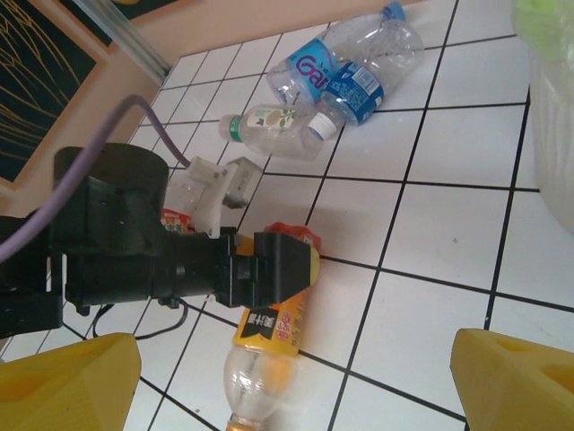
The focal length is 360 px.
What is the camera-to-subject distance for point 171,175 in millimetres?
609

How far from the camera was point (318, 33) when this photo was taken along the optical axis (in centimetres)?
58.6

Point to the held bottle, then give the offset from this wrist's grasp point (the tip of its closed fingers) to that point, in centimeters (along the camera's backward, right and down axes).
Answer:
(269,332), offset (-21.9, -1.7, 6.5)

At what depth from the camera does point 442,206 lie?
0.345 m

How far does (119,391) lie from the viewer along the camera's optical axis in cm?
8.4

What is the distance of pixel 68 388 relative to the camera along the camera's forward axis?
0.215 feet

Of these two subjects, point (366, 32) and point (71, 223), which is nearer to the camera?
point (71, 223)

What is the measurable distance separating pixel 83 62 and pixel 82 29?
0.066 m

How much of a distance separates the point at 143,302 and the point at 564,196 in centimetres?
48.9

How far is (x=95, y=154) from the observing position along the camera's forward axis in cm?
22.0

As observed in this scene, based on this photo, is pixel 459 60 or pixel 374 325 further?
pixel 459 60

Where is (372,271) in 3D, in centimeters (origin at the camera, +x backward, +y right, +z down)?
(-35.1, 8.5, 5.2)

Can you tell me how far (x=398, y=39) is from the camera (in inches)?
18.57

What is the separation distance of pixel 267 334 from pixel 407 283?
13.7 centimetres

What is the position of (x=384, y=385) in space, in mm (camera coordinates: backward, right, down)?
(-298, 83, 141)

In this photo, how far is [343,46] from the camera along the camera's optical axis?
535mm

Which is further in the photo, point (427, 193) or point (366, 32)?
point (366, 32)

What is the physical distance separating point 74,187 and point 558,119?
0.914ft
